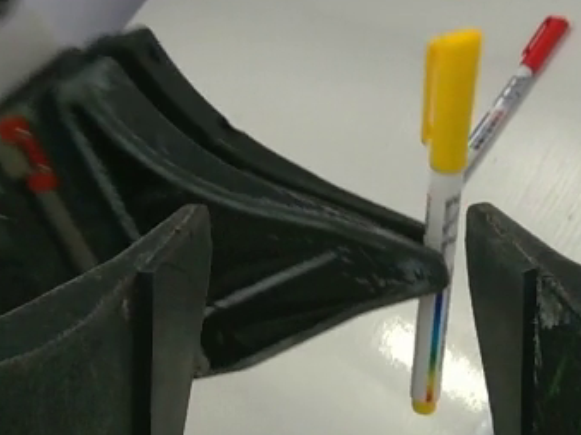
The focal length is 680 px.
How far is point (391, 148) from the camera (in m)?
0.45
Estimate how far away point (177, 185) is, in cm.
17.7
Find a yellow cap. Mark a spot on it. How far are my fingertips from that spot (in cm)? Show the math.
Where the fingertips would meet: at (336, 219), depth ≈ 15.0 cm
Yellow cap: at (455, 52), depth ≈ 17.8 cm
Ahead = object depth - fingertip depth = 17.8 - 15.0 = 2.8 cm
Right of the fingertips ≈ 3.1 cm
Down from the fingertips ≈ -4.1 cm
Total distance = √(ahead² + right² + down²) = √(2.8² + 3.1² + (-4.1)²) = 5.9 cm
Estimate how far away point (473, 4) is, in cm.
48.0
